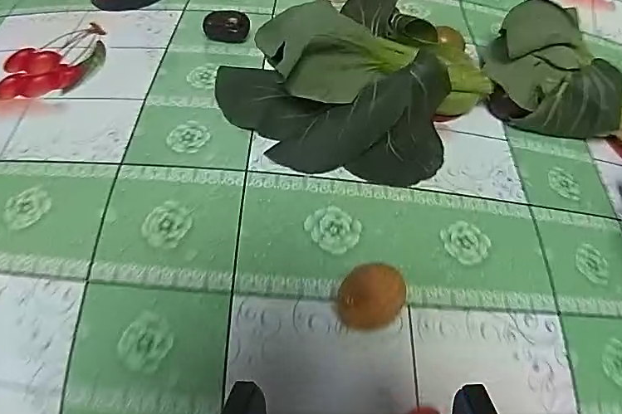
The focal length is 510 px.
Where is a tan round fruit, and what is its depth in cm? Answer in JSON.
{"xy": [369, 298], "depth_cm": 17.6}
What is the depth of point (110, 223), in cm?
19.4
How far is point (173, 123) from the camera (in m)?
0.229
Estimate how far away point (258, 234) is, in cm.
20.4
